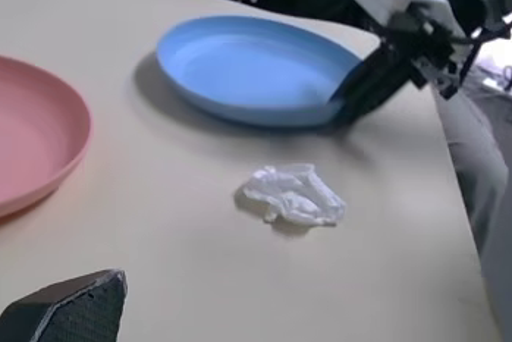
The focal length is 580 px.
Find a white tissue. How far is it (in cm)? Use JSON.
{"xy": [294, 194], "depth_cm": 37.9}
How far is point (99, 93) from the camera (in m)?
0.455
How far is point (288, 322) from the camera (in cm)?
30.6
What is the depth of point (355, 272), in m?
0.349
